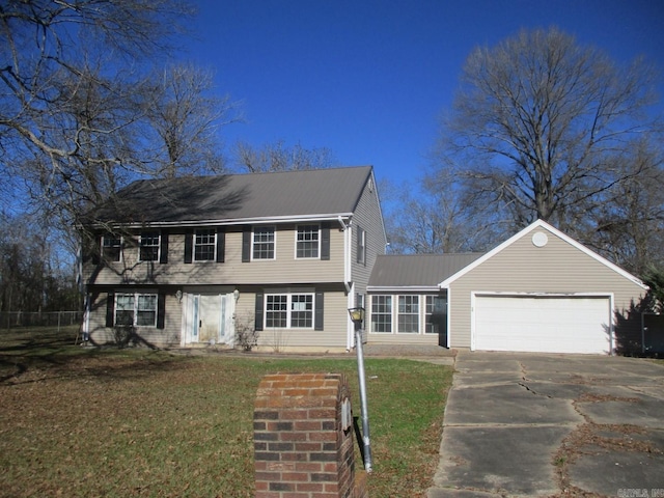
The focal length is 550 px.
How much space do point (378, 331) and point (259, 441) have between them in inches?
780

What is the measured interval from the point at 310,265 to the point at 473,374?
804 cm

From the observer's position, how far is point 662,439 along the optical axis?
6914mm

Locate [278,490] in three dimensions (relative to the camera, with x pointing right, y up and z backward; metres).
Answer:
(-0.35, -1.57, -3.55)

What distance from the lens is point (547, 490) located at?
5.28m

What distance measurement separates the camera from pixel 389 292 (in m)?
23.1

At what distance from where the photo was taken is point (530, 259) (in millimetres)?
19328

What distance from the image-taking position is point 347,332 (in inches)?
781

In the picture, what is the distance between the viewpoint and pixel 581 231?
102 ft

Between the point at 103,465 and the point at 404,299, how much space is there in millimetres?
17668

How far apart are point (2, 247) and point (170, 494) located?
3964 centimetres

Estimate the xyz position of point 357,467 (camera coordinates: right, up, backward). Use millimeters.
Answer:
(288, -2472, -6188)

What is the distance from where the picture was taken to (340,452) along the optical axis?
3.59 meters

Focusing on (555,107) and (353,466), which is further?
(555,107)

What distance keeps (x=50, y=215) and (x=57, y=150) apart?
2694mm

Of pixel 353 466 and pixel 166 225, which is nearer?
pixel 353 466

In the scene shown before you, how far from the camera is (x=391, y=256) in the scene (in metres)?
25.4

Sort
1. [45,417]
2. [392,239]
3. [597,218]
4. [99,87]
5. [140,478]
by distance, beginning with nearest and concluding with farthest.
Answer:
1. [140,478]
2. [45,417]
3. [99,87]
4. [597,218]
5. [392,239]

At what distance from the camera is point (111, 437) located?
7488 mm

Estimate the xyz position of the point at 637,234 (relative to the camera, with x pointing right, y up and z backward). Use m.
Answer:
(16.82, 0.77, -30.09)

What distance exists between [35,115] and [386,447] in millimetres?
11803

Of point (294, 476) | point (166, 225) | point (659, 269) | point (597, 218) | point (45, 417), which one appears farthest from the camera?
point (597, 218)

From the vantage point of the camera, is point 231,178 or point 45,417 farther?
point 231,178
